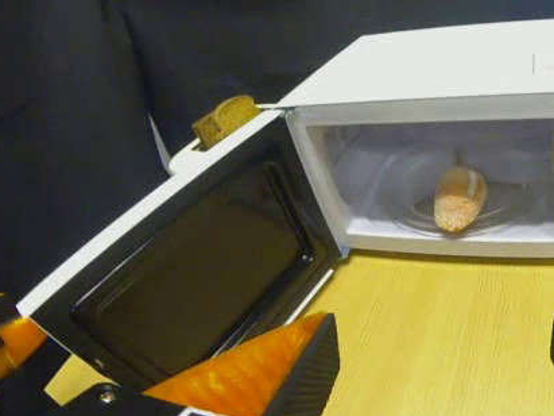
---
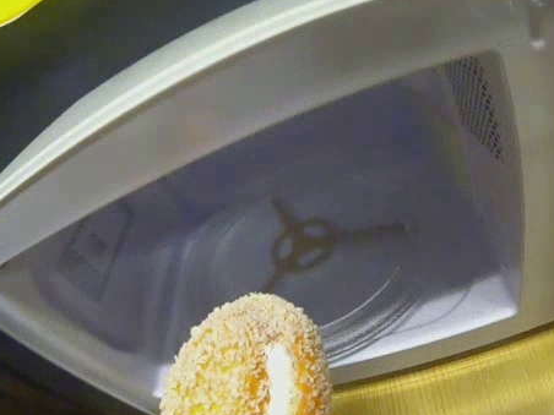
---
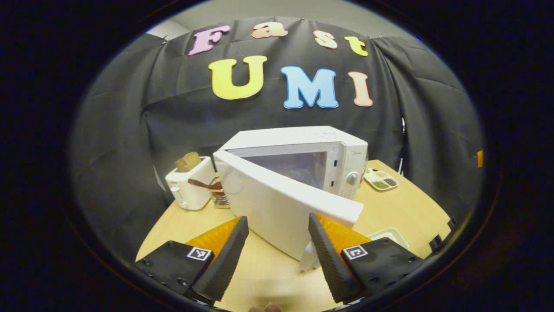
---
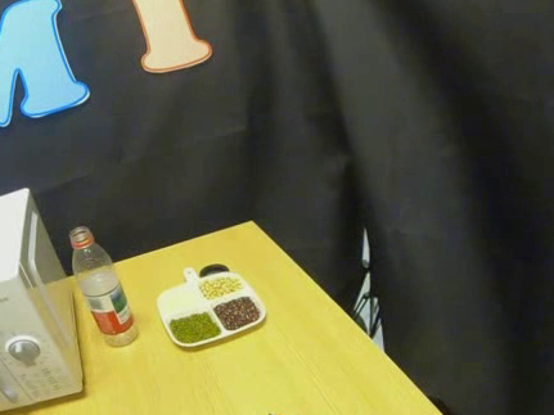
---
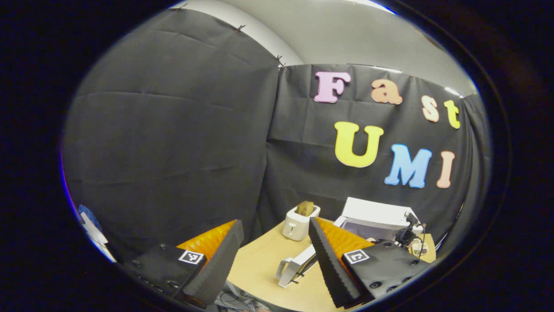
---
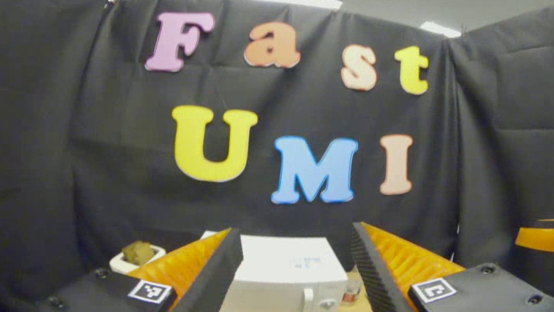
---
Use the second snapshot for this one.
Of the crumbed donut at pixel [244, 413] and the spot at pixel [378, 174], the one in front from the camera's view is the crumbed donut at pixel [244, 413].
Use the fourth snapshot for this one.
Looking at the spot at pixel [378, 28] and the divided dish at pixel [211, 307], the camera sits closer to the divided dish at pixel [211, 307].
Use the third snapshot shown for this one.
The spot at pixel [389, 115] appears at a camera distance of 79.3 cm.
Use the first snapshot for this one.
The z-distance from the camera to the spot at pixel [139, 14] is 89.8 cm.
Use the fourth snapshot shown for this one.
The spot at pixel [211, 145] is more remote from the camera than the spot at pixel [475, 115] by 13.8 cm.
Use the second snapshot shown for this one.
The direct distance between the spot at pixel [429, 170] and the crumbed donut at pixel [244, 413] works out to 31.1 cm.
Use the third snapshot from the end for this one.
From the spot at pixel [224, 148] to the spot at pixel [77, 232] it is 44.5 cm.
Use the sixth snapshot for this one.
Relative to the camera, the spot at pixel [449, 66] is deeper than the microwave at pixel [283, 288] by 51.1 cm.
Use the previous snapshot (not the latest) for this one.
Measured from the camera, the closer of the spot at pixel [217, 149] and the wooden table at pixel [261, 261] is the wooden table at pixel [261, 261].
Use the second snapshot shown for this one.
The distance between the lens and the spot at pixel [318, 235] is 33.6 cm.
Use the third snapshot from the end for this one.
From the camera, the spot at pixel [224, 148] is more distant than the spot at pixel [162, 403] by 41.6 cm.
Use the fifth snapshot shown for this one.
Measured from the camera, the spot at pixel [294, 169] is 107.3 cm away.
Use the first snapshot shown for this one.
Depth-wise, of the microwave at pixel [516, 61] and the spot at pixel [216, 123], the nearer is the microwave at pixel [516, 61].
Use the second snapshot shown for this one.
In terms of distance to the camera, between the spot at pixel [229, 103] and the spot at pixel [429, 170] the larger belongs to the spot at pixel [429, 170].
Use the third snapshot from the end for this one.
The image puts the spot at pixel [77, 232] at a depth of 48.5 cm.
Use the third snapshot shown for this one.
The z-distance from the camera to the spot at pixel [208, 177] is 59.3 cm.
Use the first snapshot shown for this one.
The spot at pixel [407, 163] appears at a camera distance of 61.7 cm.
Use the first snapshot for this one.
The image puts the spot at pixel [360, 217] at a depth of 55.0 cm.
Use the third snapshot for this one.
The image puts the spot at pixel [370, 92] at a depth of 75.6 cm.
